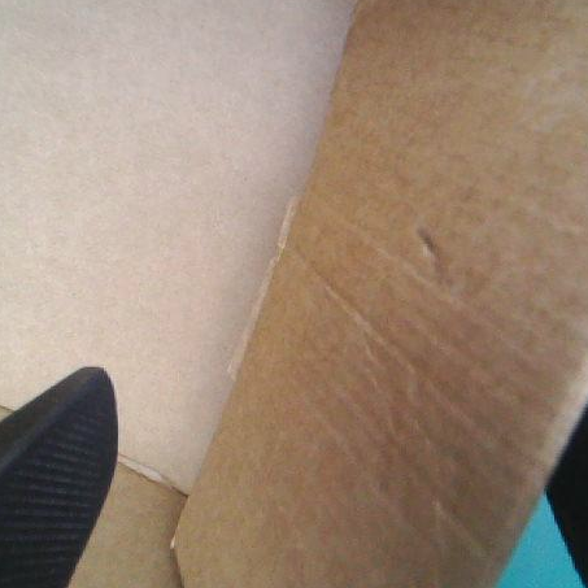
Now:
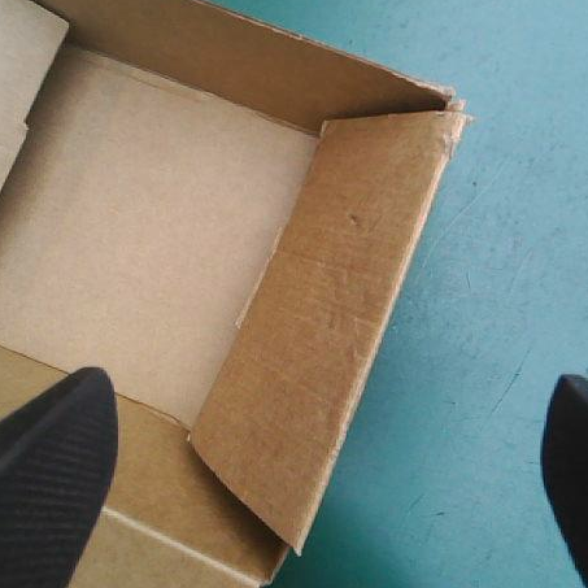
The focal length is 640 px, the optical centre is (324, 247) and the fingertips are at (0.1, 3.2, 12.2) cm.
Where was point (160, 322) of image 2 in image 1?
[116, 333]
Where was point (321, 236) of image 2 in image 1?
[361, 256]
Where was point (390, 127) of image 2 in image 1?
[522, 14]
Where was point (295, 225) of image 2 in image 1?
[313, 205]
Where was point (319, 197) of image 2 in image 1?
[357, 161]
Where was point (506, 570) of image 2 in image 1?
out of view
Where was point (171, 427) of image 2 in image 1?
[155, 489]
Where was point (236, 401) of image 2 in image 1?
[230, 533]
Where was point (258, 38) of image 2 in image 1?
out of view
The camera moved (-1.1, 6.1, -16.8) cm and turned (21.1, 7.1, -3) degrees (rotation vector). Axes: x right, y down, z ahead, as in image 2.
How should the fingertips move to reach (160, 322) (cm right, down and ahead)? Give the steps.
Match in image 1: (116, 333)
Lens distortion: small
Without the rotation = (116, 333) rotated by (-21.1, -7.1, 3) degrees = (-23, 595)
Shift in y = 595 - 322 = 273 px
Pixels from centre = 595 - 247 = 348 px
Depth = (focal length * move down - pixels from centre * move ahead) / shift = (640 * 6.1 - 348 * (-16.8)) / 273 = (3904 - (-5846.4)) / 273 = 9750.4 / 273 = 35.7 cm
Right of the camera = (x - centre x) * depth / focal length = (160 - 324) * 35.7 / 640 = -9.1 cm
Down from the camera = (y - centre y) * depth / focal length = (322 - 247) * 35.7 / 640 = 4.2 cm
Offset = (right, down, depth) - fingertips = (-9.1, 4.2, 35.7) - (0.1, 3.2, 12.2) = (-9.2, 1.0, 23.5) cm
Would closing now pinch that exact spot? no
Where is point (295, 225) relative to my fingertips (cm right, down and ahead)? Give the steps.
Match in image 1: (313, 205)
Lens distortion: small
Without the rotation = (313, 205) rotated by (-21.1, -7.1, 3) degrees = (226, 445)
Shift in y = 445 - 225 = 220 px
Pixels from centre = 445 - 247 = 198 px
Depth = (focal length * move down - pixels from centre * move ahead) / shift = (640 * 6.1 - 198 * (-16.8)) / 220 = (3904 - (-3326.4)) / 220 = 7230.4 / 220 = 32.9 cm
Right of the camera = (x - centre x) * depth / focal length = (295 - 324) * 32.9 / 640 = -1.5 cm
Down from the camera = (y - centre y) * depth / focal length = (225 - 247) * 32.9 / 640 = -1.1 cm
Offset = (right, down, depth) - fingertips = (-1.5, -1.1, 32.9) - (0.1, 3.2, 12.2) = (-1.6, -4.3, 20.7) cm
Would closing now pinch that exact spot? no
